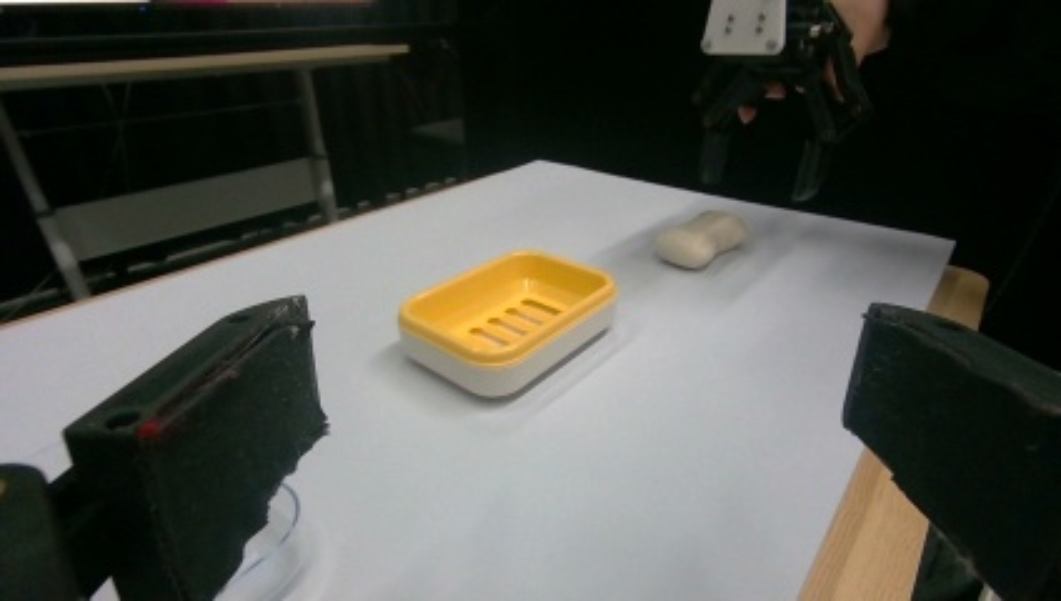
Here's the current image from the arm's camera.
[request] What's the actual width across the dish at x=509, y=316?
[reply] 137 mm
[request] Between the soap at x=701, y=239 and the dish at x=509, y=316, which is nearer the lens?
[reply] The dish
